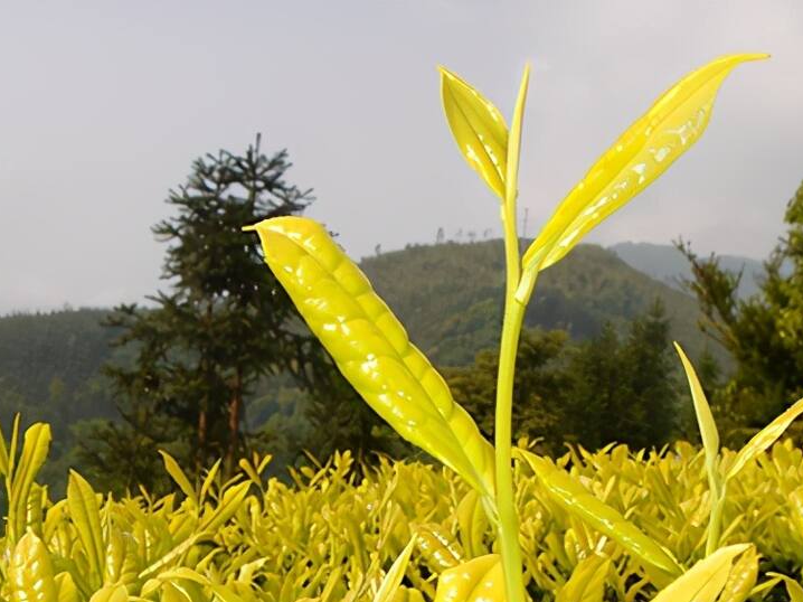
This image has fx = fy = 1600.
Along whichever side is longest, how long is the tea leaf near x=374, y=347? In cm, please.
6.7

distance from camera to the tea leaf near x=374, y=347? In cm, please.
30.5

